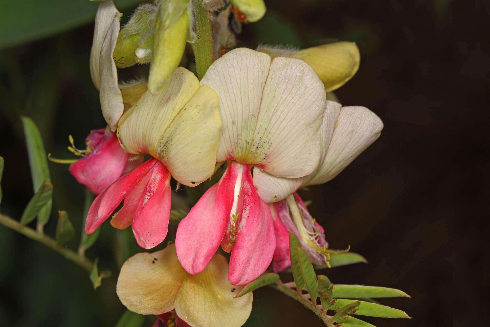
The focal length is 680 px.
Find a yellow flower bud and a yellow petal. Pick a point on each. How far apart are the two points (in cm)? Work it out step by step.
Yellow flower bud: at (325, 61), depth ≈ 7.6 cm
Yellow petal: at (192, 140), depth ≈ 6.5 cm
Difference in the image plane ≈ 1.7 cm
Depth difference = 7.6 - 6.5 = 1.1 cm
Straight-line distance = √(difference in the image plane² + depth difference²) = √(1.7² + 1.1²) = 2.0 cm
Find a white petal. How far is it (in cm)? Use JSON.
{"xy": [289, 120], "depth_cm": 6.6}
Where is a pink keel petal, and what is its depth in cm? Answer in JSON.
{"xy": [251, 237], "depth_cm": 6.6}
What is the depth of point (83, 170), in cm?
7.6
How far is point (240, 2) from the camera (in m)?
0.057
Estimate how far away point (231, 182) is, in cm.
6.9
